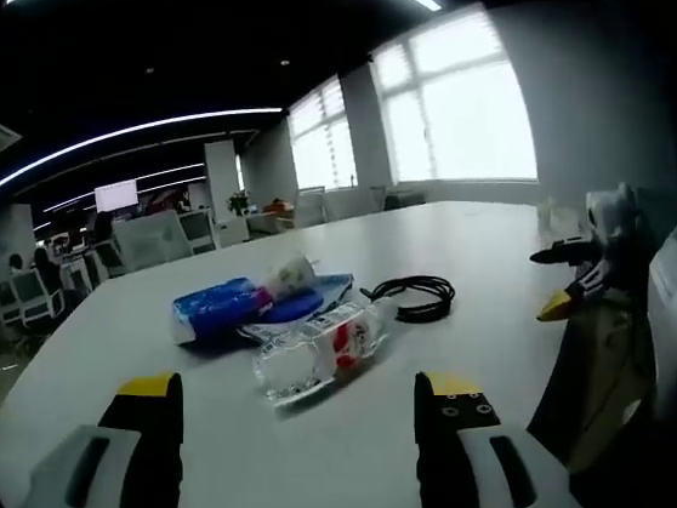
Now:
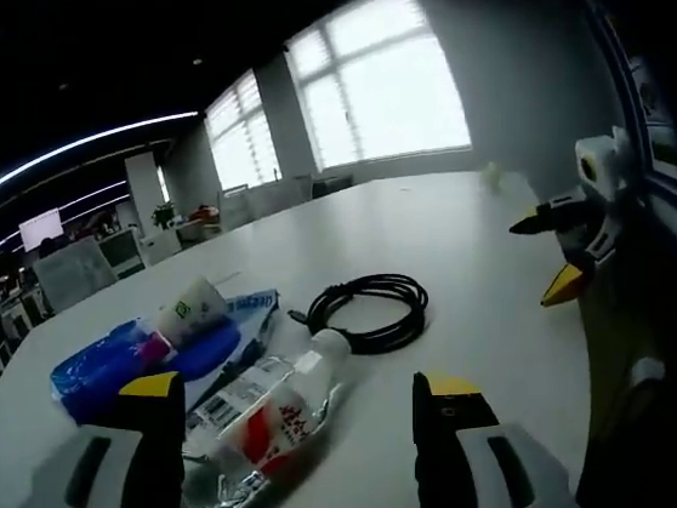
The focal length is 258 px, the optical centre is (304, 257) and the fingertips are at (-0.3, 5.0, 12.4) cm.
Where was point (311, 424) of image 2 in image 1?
[367, 345]
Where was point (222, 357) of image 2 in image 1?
[311, 309]
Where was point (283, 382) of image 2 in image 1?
[358, 314]
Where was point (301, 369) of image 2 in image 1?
[369, 311]
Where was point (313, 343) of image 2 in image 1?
[376, 303]
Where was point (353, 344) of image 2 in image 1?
[399, 313]
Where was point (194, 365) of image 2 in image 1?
[289, 313]
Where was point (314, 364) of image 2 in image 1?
[376, 313]
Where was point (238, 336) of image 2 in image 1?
[322, 299]
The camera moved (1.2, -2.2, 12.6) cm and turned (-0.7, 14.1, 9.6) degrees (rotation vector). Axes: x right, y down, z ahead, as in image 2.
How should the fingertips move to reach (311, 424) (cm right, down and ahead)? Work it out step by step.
Same point in image 1: (367, 345)
Lens distortion: too large to triangulate
Estimated depth ≈ 13.1 cm
Right of the camera ≈ 0.4 cm
Down from the camera ≈ 10.0 cm
From the fingertips = (right, down, depth) - fingertips = (0.4, 10.0, 13.1) - (-0.3, 5.0, 12.4) = (0.7, 5.0, 0.7) cm
Between the fingers? no
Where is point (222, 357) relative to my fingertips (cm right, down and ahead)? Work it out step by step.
Same point in image 1: (311, 309)
Lens distortion: too large to triangulate
Estimated depth ≈ 22.7 cm
Right of the camera ≈ -7.9 cm
Down from the camera ≈ 9.6 cm
From the fingertips = (right, down, depth) - fingertips = (-7.9, 9.6, 22.7) - (-0.3, 5.0, 12.4) = (-7.6, 4.6, 10.3) cm
Between the fingers? no
